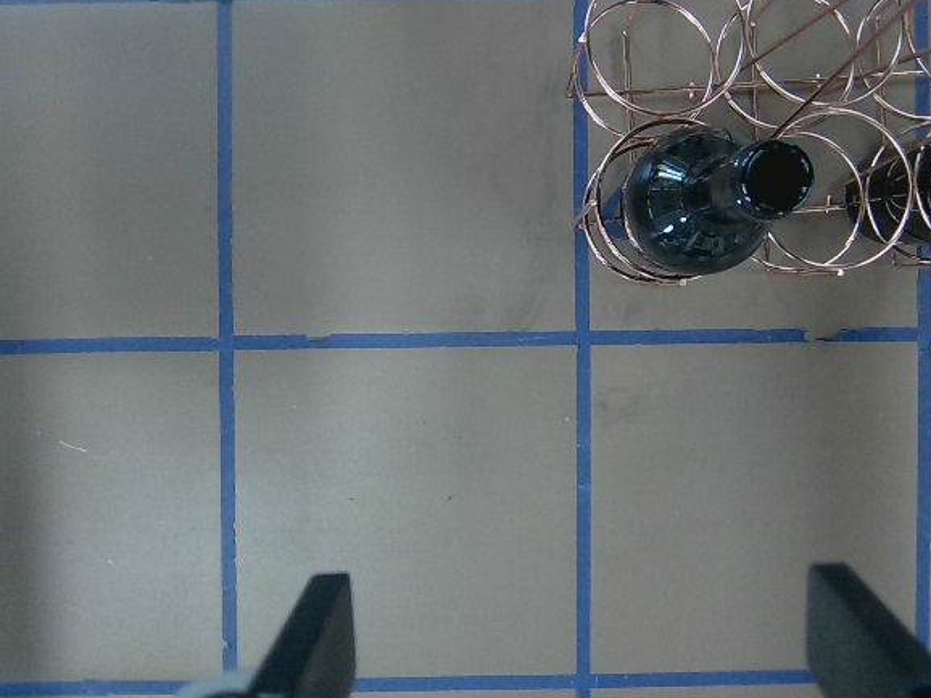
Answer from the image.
The three-part move needed to put the fingertips on the bottle located at [703, 197] is 6.5 centimeters right, 9.2 centimeters up and 16.5 centimeters forward.
